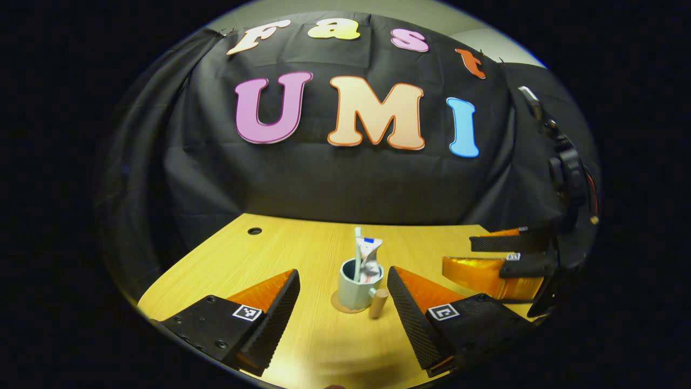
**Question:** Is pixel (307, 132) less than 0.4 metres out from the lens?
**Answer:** No.

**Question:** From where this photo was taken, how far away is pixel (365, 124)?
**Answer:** About 0.516 metres.

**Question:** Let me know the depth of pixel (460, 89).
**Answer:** About 0.479 metres.

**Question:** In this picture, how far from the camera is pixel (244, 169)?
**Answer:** About 0.538 metres.

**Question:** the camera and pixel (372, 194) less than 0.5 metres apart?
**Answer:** No.

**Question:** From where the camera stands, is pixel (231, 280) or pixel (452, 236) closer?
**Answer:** Pixel (231, 280).

